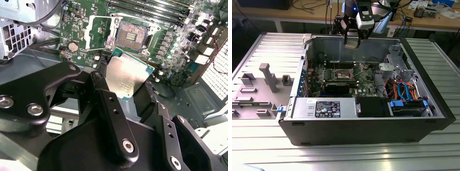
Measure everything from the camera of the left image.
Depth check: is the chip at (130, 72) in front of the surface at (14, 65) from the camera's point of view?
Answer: yep
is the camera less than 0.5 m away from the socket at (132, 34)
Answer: yep
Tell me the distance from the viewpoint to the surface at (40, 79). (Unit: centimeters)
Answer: ~7.9 cm
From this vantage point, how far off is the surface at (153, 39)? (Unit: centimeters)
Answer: ~29.0 cm
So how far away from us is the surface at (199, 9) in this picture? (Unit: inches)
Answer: ~10.1 in
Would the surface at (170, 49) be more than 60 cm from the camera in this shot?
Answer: nope
